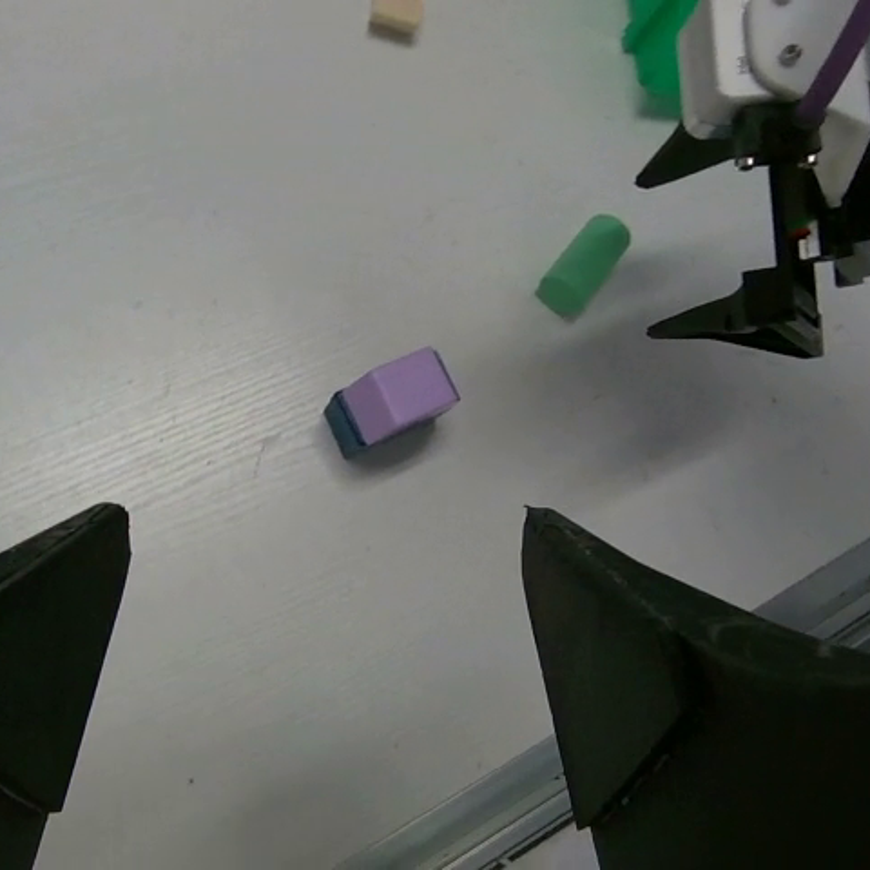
Question: In which direction, leftward or rightward from the camera, would a sideways sweep of the dark blue block located at column 338, row 415 bring it into contact with the mint green cylinder located at column 584, row 267?
Answer: Rightward.

Question: If the camera photo were rotated 360 degrees, which side of the mint green cylinder located at column 584, row 267 would the dark blue block located at column 338, row 415 appear on: right or left?
Answer: Left.

Question: If pixels are streamed from the bottom row upward, does the mint green cylinder located at column 584, row 267 arrive before the dark blue block located at column 338, row 415?
Answer: No.

